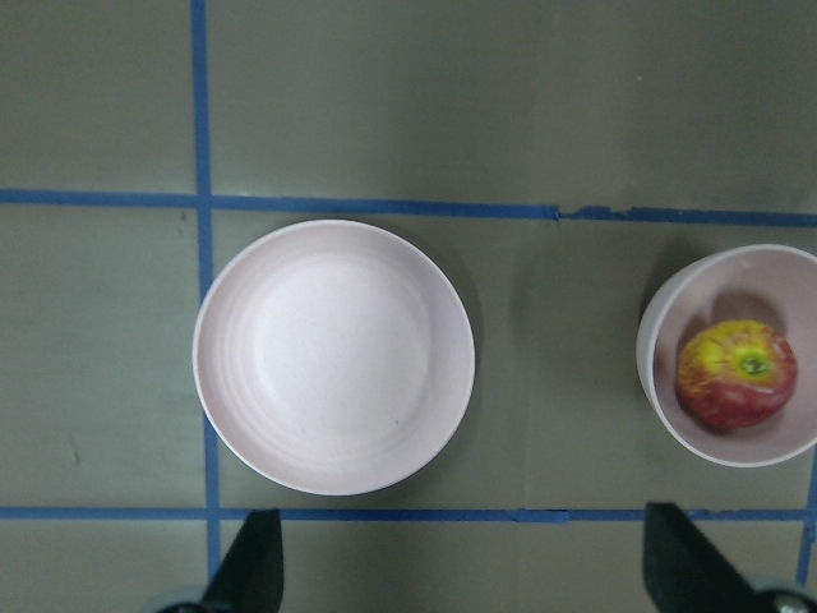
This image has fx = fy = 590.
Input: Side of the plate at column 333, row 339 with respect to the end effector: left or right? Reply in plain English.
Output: To bring the tool in line with the plate at column 333, row 339, nudge it left.
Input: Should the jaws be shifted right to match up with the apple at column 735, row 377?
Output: yes
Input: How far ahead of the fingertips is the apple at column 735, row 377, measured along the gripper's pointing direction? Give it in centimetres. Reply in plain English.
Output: In the pointing direction, the distance still to close between the jaws and the apple at column 735, row 377 is 23.6 centimetres.
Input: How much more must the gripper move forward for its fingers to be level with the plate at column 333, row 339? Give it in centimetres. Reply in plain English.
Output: Moving straight along its axis, the tool tip reaches the level of the plate at column 333, row 339 after 28.6 centimetres.
